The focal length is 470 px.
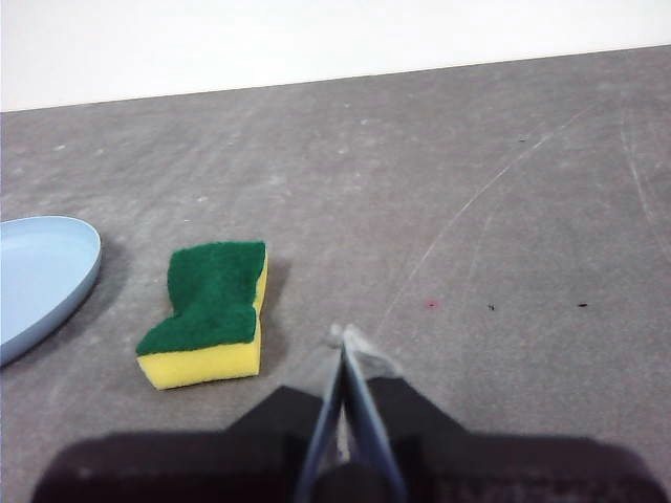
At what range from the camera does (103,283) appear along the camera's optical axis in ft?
1.259

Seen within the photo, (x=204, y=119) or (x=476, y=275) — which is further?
(x=204, y=119)

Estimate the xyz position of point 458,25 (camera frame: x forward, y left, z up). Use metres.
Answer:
(0.703, -0.170, 0.333)

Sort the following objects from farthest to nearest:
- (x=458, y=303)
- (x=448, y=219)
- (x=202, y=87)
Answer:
(x=202, y=87) > (x=448, y=219) > (x=458, y=303)

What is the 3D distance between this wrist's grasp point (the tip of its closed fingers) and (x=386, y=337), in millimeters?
165

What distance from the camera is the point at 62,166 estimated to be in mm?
612

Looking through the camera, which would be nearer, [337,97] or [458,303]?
[458,303]

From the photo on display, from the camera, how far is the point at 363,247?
37.5 centimetres

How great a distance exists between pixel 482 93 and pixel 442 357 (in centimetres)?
45.4

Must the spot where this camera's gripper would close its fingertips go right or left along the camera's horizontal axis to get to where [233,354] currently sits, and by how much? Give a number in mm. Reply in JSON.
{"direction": "left", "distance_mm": 62}

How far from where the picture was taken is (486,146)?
492mm

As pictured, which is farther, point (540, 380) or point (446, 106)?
point (446, 106)

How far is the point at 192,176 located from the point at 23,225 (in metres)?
0.169

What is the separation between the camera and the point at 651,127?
18.72 inches

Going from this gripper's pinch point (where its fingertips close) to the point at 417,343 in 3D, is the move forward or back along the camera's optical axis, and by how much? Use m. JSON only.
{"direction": "forward", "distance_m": 0.153}

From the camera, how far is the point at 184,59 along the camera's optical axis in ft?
2.561

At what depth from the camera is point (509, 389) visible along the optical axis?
252 mm

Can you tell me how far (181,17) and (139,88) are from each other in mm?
151

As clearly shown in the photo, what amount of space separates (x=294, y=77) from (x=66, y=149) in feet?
1.165

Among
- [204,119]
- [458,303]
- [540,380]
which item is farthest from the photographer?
[204,119]

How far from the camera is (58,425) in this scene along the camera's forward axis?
0.272 m

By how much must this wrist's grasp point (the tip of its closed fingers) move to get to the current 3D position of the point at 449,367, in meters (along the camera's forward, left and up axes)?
(0.136, -0.060, -0.041)

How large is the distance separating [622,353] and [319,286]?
19.3cm

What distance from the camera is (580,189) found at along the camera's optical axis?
0.400 m

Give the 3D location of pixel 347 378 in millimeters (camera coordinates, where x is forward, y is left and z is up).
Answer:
(113, -1, -31)

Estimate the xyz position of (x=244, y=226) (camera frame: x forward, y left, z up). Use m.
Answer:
(0.428, 0.090, 0.021)

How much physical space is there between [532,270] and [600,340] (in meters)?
0.069
